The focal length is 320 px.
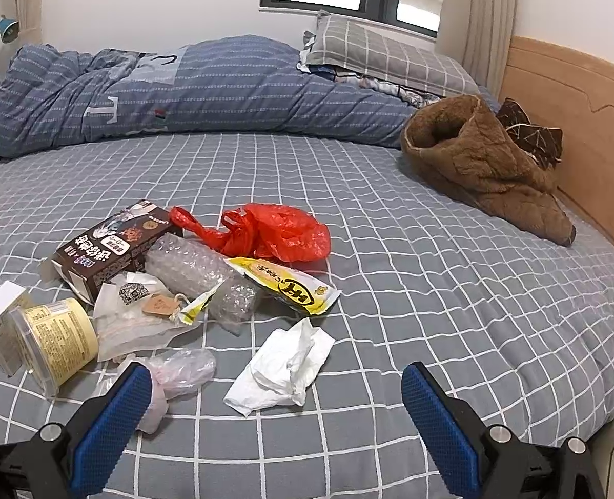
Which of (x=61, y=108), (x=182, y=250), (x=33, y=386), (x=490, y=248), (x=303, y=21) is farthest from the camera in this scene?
(x=303, y=21)

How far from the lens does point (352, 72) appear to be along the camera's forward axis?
926 millimetres

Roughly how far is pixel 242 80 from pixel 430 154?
556mm

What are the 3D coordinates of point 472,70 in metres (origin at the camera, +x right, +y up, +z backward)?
(0.782, 0.848, -1.152)

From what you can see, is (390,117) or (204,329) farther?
(390,117)

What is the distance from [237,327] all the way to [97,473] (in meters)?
0.259

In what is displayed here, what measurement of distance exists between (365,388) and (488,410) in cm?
13.8

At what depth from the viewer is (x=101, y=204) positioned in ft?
1.617

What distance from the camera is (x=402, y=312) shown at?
0.362 meters

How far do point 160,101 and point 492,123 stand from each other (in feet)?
2.901

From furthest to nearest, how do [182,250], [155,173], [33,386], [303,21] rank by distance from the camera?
[303,21] > [155,173] > [182,250] > [33,386]

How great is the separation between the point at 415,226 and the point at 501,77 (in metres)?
1.192

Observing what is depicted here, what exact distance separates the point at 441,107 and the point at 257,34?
0.821 metres

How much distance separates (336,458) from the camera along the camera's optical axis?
0.207 meters

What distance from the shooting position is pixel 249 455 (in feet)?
0.650

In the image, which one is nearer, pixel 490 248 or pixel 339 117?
pixel 490 248

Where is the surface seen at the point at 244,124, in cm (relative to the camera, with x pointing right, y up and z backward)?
(-17.9, 38.0, -88.8)

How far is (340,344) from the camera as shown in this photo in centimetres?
30.4

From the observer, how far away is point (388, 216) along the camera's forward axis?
555 millimetres

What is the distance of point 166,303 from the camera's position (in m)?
0.291

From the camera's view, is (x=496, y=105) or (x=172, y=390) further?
(x=496, y=105)

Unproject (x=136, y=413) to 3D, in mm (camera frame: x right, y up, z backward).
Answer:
(-57, -54, -84)

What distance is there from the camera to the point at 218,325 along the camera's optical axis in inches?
12.14
